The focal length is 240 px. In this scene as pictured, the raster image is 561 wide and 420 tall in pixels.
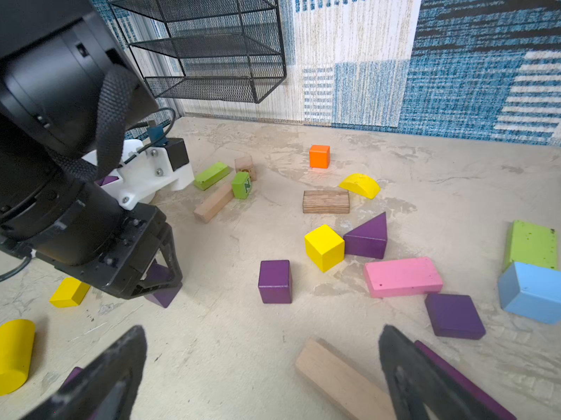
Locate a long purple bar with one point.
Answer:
(474, 389)

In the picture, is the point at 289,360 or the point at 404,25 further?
the point at 404,25

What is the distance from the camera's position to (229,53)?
53.6 centimetres

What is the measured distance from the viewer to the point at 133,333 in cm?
9.0

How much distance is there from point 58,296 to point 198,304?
17.2cm

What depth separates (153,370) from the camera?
0.208 metres

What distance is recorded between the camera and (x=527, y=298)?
0.197 m

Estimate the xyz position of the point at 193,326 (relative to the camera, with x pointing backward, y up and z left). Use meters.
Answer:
(-0.234, -0.109, 0.088)

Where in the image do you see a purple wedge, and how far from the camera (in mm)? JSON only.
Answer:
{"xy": [368, 239], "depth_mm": 251}

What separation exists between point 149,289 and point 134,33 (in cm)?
69.6

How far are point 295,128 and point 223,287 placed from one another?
0.374 metres

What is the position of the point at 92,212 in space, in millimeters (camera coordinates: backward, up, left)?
(-159, -2, 134)

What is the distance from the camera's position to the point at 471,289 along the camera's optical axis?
0.231 m

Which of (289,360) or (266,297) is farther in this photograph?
(266,297)

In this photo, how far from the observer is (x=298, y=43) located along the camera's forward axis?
481 mm

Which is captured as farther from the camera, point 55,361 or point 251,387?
point 55,361

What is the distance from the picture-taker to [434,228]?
28.7 cm

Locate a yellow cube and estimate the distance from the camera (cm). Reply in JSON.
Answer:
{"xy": [324, 248], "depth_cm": 24.7}

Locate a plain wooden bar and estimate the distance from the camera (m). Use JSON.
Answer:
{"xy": [334, 379], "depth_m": 0.179}

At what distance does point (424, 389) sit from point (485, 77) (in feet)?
1.574

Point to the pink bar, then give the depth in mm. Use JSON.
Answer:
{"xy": [403, 276], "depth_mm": 231}

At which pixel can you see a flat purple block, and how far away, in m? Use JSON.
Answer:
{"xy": [453, 315], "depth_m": 0.203}

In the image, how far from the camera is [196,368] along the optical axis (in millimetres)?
206
